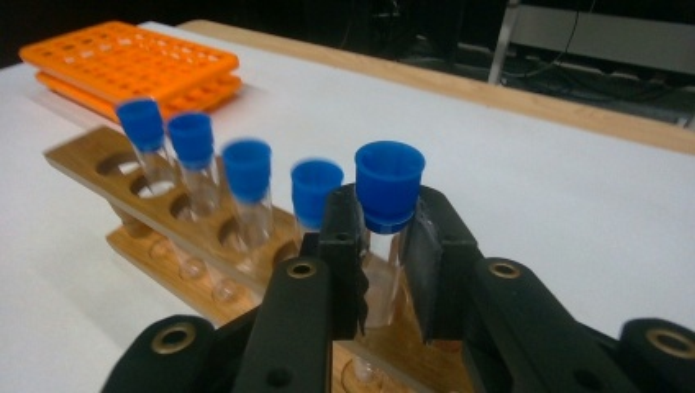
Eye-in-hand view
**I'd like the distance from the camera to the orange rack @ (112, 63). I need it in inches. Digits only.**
15.0

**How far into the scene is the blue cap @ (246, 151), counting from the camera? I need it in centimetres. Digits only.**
12.3

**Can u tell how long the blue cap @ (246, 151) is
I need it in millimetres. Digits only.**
22

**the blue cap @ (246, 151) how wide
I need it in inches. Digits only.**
0.6

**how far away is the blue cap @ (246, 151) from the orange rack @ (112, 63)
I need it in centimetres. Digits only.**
36.2

